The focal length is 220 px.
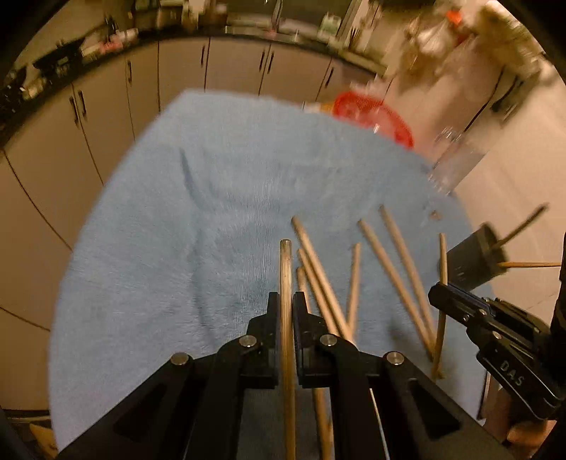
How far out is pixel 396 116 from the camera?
2.265 ft

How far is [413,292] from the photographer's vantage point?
0.752 feet

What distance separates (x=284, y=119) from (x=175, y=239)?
29.9 centimetres

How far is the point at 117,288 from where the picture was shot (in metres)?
0.15

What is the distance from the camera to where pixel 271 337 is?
0.274ft

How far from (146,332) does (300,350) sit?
136 millimetres

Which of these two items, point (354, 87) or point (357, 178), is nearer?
point (357, 178)

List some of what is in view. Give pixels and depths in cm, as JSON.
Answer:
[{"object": "chopstick", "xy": [286, 269], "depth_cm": 12.6}, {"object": "blue towel", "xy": [177, 212], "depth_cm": 20.1}]

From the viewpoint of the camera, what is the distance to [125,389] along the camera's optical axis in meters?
0.11

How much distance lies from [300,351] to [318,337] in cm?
1.0

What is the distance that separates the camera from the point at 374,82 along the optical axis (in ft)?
2.75

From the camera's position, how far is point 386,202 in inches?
11.87

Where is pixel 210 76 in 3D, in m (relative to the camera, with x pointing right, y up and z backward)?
(-0.455, 1.046, -1.017)

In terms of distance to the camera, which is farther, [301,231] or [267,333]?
[301,231]

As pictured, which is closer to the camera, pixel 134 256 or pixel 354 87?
pixel 134 256

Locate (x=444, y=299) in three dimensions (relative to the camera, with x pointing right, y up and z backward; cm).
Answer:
(12.5, -4.4, -12.9)

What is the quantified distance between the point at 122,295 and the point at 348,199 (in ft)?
0.93

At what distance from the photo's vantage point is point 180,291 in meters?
0.17
